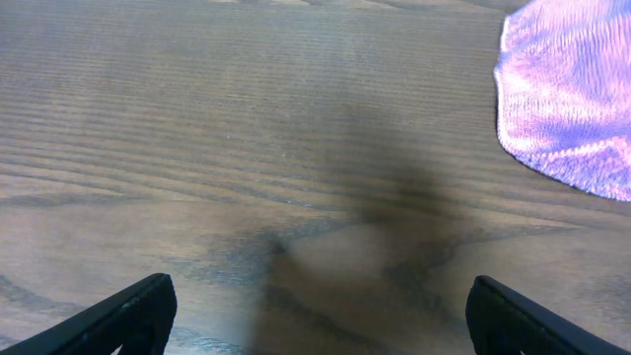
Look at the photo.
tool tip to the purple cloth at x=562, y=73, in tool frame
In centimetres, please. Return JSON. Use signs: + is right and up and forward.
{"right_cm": 17.4, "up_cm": 4.0, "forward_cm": 16.4}
